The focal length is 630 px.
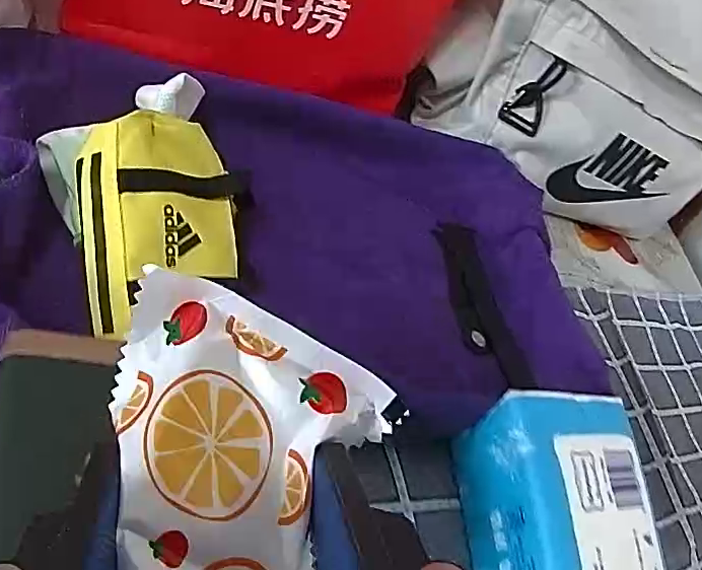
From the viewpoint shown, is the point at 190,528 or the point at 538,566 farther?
the point at 538,566

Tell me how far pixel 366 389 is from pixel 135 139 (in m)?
0.180

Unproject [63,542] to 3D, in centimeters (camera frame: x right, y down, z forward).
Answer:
(-3.9, 3.6, 7.5)

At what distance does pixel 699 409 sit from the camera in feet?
1.513

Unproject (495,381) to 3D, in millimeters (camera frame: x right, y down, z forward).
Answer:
(84, 54, 350)

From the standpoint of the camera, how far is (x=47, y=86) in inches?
11.72

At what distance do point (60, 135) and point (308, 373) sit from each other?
0.745 feet

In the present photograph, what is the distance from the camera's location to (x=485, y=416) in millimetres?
290

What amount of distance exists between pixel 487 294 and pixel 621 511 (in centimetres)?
17.1

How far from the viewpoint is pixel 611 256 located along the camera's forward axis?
0.526m

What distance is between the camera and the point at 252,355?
0.123 m

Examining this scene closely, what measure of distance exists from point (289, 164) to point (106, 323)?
18.2 cm

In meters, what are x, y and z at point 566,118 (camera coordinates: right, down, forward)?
(0.166, -0.123, 0.439)

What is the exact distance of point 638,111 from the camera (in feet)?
1.486

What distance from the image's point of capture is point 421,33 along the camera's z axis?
1.224ft

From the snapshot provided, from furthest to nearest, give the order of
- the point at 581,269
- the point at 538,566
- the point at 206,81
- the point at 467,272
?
the point at 581,269
the point at 467,272
the point at 206,81
the point at 538,566

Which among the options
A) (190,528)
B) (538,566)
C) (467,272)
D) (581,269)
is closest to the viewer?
(190,528)

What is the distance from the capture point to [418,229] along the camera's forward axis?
405mm

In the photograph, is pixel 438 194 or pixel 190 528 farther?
pixel 438 194

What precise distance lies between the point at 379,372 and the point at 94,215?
0.523 feet

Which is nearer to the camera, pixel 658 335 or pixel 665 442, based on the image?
pixel 665 442

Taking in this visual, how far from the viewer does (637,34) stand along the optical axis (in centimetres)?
42.7

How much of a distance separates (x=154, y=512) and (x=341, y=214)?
287 mm
